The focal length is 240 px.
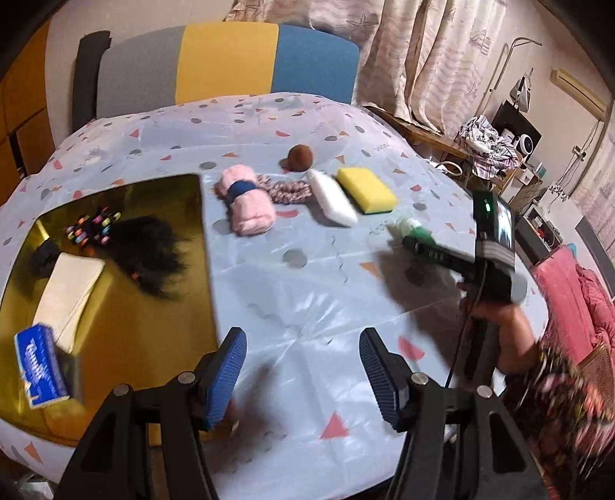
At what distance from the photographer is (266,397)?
0.170 m

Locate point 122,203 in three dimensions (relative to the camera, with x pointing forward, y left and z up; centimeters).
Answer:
(23.3, 23.4, 8.5)

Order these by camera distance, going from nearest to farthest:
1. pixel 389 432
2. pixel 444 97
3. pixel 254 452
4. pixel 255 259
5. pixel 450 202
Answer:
pixel 254 452 → pixel 389 432 → pixel 255 259 → pixel 450 202 → pixel 444 97

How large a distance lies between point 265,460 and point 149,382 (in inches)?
4.54

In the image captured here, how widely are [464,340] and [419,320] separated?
80mm

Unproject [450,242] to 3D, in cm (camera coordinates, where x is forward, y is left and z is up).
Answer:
(38.1, -27.8, 5.0)

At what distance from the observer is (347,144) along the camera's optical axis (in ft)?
1.613

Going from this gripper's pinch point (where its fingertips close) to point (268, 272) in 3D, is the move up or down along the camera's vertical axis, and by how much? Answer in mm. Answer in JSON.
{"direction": "up", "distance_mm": 31}

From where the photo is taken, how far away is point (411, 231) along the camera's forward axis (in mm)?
316

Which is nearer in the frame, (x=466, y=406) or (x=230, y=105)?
(x=466, y=406)

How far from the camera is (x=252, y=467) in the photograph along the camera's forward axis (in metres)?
0.130

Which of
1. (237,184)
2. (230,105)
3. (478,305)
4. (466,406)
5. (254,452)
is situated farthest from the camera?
(230,105)

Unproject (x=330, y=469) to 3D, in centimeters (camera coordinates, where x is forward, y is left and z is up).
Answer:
(14.0, -2.3, -16.3)

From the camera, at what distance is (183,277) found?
0.222 metres

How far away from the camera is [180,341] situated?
0.183m

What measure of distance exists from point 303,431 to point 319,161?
1.413ft

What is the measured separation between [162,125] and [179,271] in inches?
18.35

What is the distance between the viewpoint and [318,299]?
0.243m

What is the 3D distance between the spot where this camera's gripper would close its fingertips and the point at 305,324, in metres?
0.092

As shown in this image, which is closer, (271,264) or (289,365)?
(289,365)

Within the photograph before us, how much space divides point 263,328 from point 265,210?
135mm

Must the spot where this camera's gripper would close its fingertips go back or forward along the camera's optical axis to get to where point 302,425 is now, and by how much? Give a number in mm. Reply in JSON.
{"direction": "forward", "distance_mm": 30}

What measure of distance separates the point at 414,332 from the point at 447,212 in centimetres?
34.9

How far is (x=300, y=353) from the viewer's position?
201 millimetres

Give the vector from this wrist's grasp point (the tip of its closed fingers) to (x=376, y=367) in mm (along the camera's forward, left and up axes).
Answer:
(-41, -31, -7)

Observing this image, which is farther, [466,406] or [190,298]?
[190,298]

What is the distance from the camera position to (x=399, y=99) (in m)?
0.879
